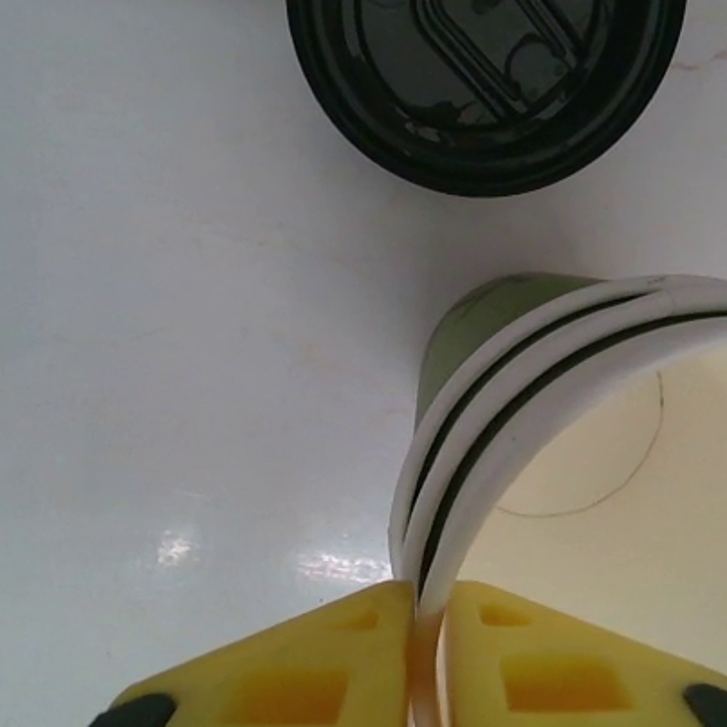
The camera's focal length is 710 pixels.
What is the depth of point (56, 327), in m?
0.213
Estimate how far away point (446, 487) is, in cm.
8.9
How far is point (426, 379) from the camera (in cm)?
21.1
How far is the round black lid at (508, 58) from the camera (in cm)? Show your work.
Physical size ≈ 8.7 cm
Opposite edges: (298, 58), (670, 58)
Size in the image = 670 - 298 = 372 px
Depth = focal length · physical size / size in the image = 710 · 8.7 / 372 = 16.6 cm
